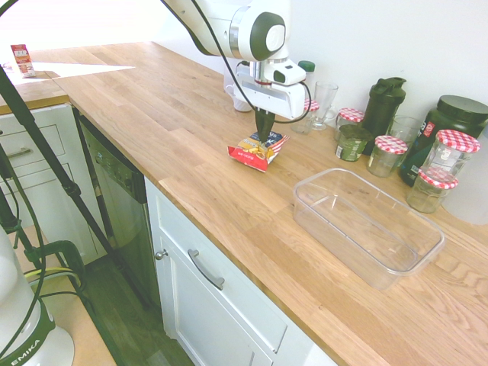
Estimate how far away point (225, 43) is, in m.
0.562
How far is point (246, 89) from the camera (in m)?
0.737
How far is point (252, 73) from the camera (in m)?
0.671
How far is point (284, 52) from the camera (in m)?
0.635
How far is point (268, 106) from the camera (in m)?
0.709
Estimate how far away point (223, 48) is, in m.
0.575
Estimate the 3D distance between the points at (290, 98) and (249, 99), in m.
0.132
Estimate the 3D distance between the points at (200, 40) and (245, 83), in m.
0.178
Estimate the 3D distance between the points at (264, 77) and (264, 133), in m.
0.154
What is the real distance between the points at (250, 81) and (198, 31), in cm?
19.0
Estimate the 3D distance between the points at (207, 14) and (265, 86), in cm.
20.2
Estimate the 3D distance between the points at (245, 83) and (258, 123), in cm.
10.6
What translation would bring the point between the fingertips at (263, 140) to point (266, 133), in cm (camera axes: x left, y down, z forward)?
-0.6, -1.4, -2.9
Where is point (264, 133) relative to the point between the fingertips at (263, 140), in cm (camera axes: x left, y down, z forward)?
0.0, -1.6, -2.9
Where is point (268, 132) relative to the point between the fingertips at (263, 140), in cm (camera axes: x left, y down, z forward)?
-1.0, -1.8, -2.8
